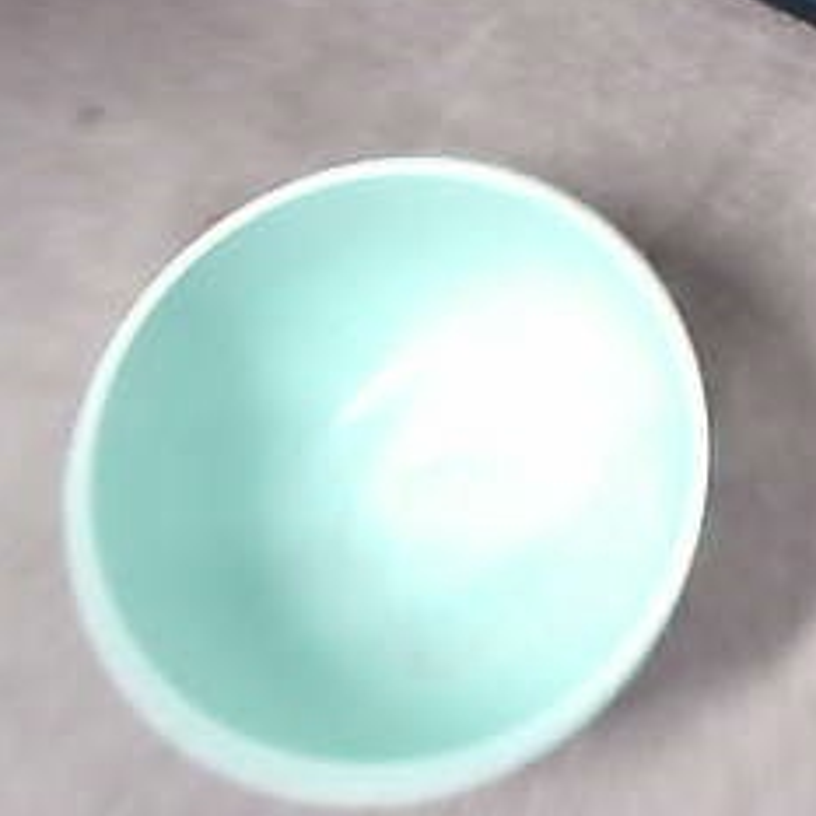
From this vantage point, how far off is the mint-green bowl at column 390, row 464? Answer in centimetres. approximately 33.3 centimetres
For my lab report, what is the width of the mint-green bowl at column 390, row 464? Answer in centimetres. approximately 11.6 centimetres
